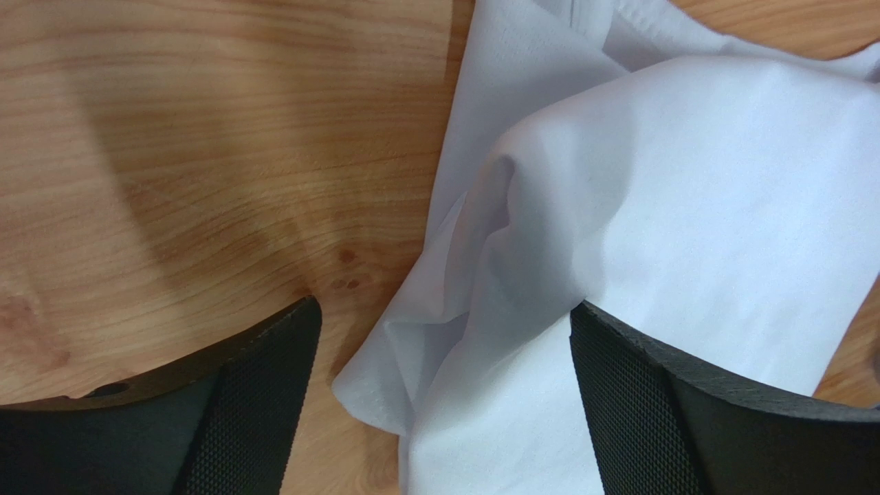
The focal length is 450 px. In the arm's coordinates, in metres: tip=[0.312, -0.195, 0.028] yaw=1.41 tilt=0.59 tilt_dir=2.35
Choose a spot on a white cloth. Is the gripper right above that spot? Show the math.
White cloth: pixel (670, 200)
Going straight down, the gripper lands at: (443, 308)
Offset right in the picture ~ 0.093 m
Offset up in the picture ~ 0.027 m
Picture right, in the arm's axes = (cos(yaw), sin(yaw)) = (cos(1.41), sin(1.41)) = (0.160, 0.987)
Picture up, in the arm's axes = (-sin(yaw), cos(yaw)) = (-0.987, 0.160)
Move = offset right * picture right + offset up * picture up = 0.093 * (0.160, 0.987) + 0.027 * (-0.987, 0.160) = (-0.012, 0.096) m
Target = tip + move = (0.312, -0.195) + (-0.012, 0.096) = (0.300, -0.099) m
Distance to move = sqrt((-0.012)**2 + 0.096**2) = 0.097 m
Lined up (within 0.02 m)? 0.097 >= 0.02, so no
